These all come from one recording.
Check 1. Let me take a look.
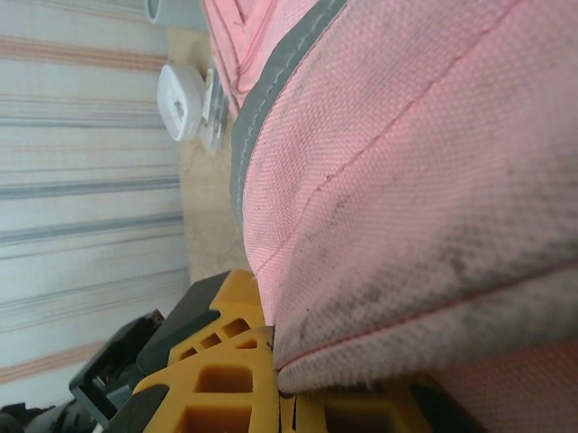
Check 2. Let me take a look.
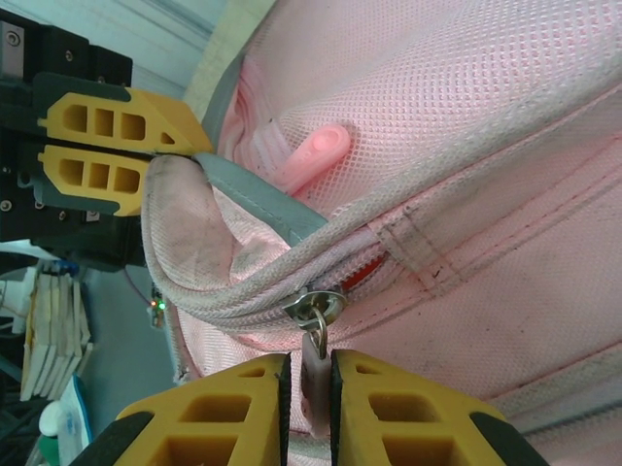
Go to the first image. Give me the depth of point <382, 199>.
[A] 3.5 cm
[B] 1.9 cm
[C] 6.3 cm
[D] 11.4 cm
[C] 6.3 cm
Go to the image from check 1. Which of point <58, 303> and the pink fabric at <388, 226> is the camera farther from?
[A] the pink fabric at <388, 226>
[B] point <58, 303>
[B] point <58, 303>
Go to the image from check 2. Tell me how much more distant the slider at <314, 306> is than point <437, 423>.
2.6 cm
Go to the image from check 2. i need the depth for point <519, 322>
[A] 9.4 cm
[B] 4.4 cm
[A] 9.4 cm
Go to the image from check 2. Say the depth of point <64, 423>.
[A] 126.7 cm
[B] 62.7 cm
[B] 62.7 cm
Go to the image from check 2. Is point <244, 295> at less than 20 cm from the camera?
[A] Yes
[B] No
[A] Yes
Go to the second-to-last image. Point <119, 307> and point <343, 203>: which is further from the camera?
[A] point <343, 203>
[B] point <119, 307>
[B] point <119, 307>
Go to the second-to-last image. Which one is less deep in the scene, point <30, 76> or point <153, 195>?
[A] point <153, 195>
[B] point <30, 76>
[B] point <30, 76>
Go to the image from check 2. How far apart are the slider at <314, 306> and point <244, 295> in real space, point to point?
1.6 cm
